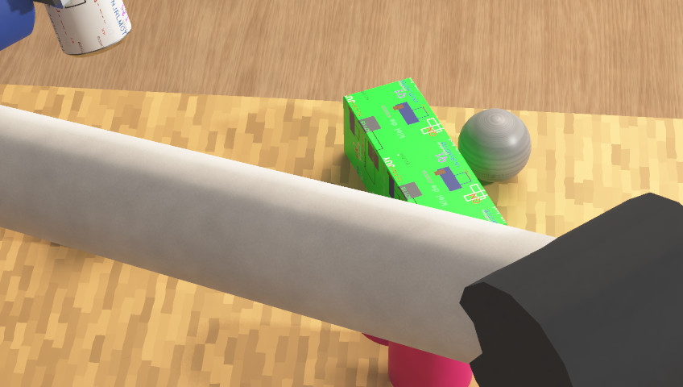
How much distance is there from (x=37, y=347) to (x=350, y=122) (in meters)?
0.346

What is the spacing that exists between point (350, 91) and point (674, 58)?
0.525 metres

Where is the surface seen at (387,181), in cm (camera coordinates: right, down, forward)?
(4.0, -1.1, 149.7)

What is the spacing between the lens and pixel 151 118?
5.374 ft

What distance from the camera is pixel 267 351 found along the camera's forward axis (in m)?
1.436

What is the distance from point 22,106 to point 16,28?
1.608 ft

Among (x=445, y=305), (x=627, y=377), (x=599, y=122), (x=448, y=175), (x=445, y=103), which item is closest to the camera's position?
(x=627, y=377)

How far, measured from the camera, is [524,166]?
155.4cm

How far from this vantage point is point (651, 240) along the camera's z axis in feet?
2.511

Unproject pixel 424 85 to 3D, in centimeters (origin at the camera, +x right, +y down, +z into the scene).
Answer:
(13.1, -17.2, 272.4)

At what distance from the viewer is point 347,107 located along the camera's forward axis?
155.1cm

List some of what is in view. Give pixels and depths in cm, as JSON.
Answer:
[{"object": "ball", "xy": [494, 144], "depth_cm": 152.5}]

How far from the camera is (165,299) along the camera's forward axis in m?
1.477

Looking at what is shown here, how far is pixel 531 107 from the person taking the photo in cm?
268.4

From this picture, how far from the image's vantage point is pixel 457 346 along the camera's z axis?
800 mm

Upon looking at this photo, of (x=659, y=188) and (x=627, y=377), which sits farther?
(x=659, y=188)

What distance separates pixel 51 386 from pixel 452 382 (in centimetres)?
32.9

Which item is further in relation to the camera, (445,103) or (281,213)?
(445,103)
